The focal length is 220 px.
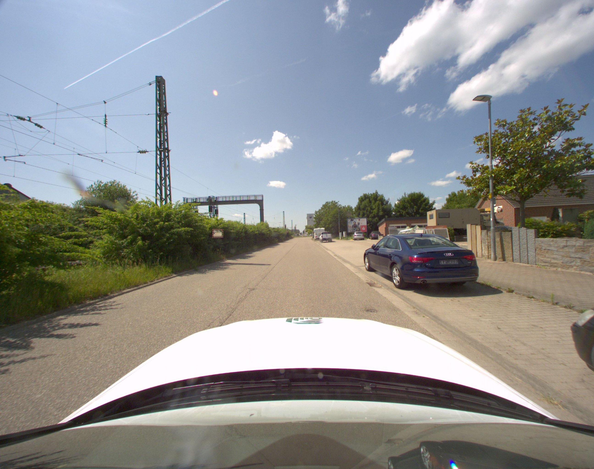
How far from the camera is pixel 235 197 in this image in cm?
4515

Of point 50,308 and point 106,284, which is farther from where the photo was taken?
point 106,284

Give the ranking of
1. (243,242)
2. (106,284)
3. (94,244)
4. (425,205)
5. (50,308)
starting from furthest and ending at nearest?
(425,205) → (243,242) → (94,244) → (106,284) → (50,308)

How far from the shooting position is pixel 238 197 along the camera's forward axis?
147 feet

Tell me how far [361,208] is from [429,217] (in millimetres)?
21128

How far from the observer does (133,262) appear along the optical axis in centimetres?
795

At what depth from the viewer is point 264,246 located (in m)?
27.1

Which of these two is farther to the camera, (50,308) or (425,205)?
(425,205)

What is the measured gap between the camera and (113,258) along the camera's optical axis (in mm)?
7768

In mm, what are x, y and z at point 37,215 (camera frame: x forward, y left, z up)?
(4578, 5442, 367)

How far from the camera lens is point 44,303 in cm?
434

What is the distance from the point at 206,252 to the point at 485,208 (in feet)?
89.7

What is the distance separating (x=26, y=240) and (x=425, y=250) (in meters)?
8.73

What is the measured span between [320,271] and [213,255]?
20.2ft

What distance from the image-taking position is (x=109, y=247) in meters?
7.97

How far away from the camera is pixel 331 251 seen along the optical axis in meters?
18.5

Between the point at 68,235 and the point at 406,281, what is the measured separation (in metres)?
8.30

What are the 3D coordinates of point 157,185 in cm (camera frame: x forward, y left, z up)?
(1305, 842, 276)

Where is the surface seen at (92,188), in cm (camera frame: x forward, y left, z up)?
(3467, 3255, 693)

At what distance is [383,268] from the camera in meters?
6.83

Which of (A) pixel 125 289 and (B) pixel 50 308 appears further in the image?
(A) pixel 125 289

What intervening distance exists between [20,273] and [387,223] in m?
36.8

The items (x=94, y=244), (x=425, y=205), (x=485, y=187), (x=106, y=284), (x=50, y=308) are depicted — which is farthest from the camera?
(x=425, y=205)
